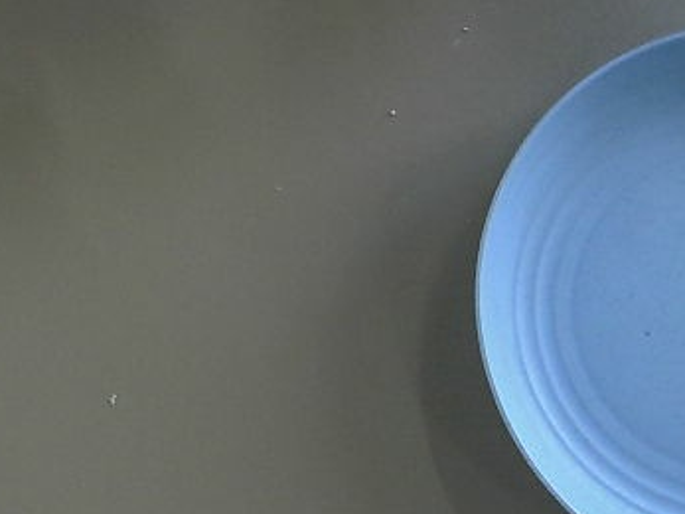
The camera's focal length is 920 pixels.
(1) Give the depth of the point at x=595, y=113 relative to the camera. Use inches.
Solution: 15.5
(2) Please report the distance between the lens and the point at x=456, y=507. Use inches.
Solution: 14.9
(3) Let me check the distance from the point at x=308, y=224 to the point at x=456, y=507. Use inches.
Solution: 5.2
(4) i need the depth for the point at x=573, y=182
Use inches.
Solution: 15.7
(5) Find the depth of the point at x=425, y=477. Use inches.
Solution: 15.0
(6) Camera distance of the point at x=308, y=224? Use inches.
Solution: 15.5
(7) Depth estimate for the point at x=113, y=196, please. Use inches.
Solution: 15.3
